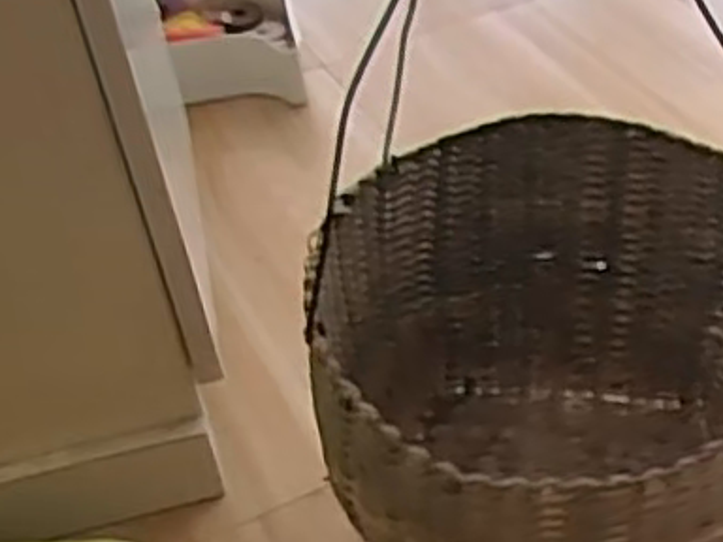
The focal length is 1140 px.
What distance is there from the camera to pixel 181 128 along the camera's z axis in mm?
1270

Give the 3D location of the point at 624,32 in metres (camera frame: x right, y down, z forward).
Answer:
(0.314, -0.288, 1.345)

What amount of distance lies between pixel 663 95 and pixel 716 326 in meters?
0.50

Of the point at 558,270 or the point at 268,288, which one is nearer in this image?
the point at 558,270

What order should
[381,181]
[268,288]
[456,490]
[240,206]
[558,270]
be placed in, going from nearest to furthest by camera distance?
[456,490] → [381,181] → [558,270] → [268,288] → [240,206]

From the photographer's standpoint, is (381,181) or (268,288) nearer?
(381,181)

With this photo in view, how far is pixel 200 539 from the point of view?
0.88 metres

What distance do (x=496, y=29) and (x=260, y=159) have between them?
34.8 cm

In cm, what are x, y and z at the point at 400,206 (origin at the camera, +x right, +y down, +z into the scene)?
(2.8, -4.7, 83.1)

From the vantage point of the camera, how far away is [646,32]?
1.33 metres

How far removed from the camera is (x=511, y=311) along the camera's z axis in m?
0.91

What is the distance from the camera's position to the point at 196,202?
1156mm

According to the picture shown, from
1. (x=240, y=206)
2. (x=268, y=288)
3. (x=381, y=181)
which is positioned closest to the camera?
(x=381, y=181)

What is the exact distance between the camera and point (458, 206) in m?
0.88

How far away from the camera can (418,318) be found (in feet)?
2.94

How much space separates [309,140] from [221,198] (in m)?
0.12

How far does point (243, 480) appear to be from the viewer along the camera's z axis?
0.90 m

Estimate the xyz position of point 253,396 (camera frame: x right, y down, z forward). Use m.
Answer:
(-0.085, 0.101, 0.953)

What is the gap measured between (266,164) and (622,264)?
0.50m

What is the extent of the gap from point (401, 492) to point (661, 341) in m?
0.34

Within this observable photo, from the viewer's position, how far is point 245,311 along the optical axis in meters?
1.03

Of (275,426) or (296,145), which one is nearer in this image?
(275,426)

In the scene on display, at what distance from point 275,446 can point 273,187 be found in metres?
0.39
